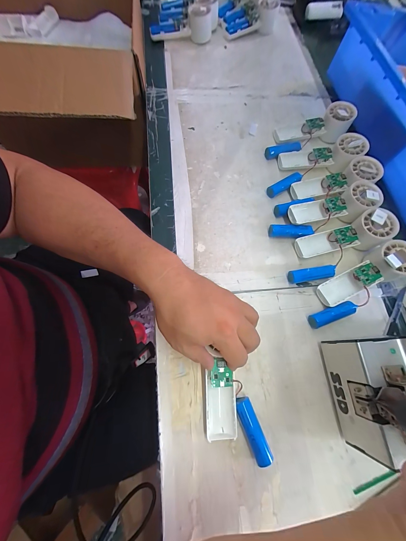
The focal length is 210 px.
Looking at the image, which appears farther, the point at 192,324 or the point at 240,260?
the point at 240,260

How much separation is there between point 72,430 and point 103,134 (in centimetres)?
68.3

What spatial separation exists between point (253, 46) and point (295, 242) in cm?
58.5

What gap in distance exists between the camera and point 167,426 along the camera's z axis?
0.900 ft

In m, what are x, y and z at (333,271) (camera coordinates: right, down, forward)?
(0.210, 0.001, 0.346)

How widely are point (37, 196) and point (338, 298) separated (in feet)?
1.409

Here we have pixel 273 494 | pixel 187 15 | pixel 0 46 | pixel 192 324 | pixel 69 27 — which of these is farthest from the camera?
pixel 69 27

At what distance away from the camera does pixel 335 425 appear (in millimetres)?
292

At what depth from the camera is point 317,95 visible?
1.677 ft

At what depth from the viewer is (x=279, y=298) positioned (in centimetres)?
34.7

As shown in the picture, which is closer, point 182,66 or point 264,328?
point 264,328

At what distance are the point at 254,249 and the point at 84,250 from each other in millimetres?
261

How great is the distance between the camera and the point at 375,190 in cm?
36.0

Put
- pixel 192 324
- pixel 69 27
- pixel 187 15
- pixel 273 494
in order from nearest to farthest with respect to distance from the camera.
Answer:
pixel 192 324 < pixel 273 494 < pixel 187 15 < pixel 69 27

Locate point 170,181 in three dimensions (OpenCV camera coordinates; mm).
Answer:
(-63, -170, 410)

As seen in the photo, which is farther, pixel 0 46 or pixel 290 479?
pixel 0 46

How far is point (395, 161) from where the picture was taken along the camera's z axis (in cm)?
41.0

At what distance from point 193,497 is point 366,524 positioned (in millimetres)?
185

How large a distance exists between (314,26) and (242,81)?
330 mm

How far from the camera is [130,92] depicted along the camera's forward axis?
41.0 cm

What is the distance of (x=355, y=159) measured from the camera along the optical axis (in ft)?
1.281

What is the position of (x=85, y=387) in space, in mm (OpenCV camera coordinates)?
(-165, 164, 300)

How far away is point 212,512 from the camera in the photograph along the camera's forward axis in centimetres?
24.8
